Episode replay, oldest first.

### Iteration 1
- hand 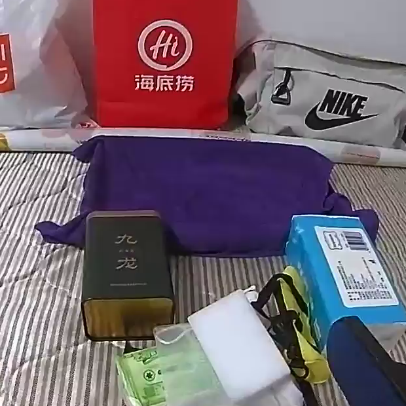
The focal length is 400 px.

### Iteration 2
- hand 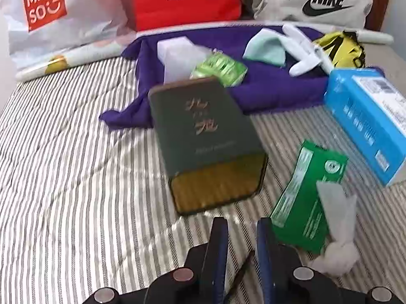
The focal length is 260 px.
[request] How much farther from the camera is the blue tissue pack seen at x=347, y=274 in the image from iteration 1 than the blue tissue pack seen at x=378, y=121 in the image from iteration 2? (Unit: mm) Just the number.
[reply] 116
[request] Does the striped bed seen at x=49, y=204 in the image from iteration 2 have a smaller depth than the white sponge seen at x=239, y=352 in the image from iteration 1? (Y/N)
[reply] Y
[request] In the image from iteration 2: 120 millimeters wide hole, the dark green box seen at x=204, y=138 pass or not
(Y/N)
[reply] Y
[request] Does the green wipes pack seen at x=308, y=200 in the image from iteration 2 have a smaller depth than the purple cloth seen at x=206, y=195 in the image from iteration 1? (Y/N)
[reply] Y
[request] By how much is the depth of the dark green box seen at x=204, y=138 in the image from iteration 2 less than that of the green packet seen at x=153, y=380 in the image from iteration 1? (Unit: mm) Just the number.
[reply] 105
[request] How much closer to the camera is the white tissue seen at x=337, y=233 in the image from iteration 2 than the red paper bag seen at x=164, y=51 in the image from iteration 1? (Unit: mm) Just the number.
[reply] 402
